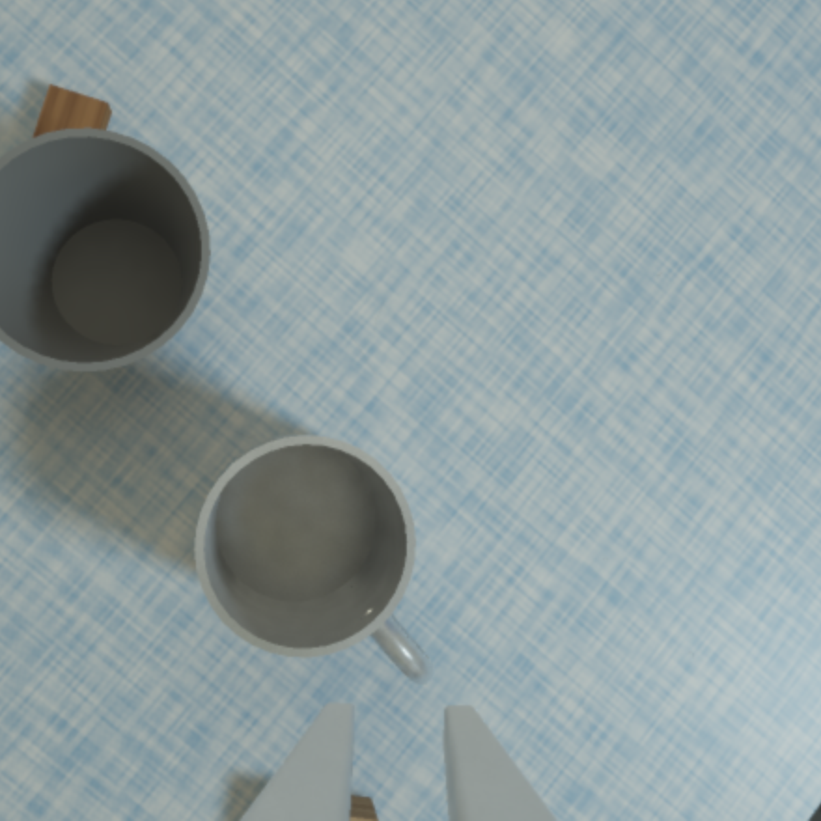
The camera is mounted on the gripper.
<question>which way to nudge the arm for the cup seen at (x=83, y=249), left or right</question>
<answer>left</answer>
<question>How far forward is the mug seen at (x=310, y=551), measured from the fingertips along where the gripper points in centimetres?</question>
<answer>around 27 centimetres</answer>
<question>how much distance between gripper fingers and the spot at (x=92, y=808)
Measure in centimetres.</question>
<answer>around 33 centimetres</answer>
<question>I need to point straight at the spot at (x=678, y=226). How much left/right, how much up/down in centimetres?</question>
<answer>13 centimetres right, 3 centimetres up</answer>
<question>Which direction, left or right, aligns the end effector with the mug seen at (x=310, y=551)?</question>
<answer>left</answer>
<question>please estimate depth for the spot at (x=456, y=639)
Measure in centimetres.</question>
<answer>around 46 centimetres</answer>
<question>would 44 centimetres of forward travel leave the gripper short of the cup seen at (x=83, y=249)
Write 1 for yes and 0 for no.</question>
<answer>0</answer>
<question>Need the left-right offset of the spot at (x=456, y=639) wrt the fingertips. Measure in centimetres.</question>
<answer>3 centimetres right</answer>
